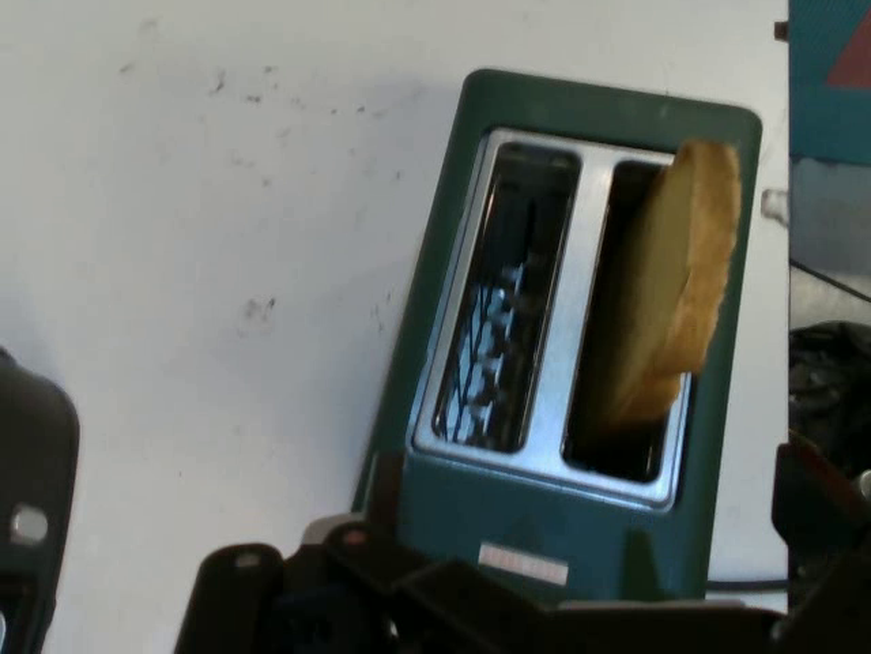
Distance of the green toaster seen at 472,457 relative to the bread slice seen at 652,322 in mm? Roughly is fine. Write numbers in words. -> Seventy-eight millimetres.
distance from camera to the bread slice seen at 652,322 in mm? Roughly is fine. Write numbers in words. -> Two hundred eighty-three millimetres.
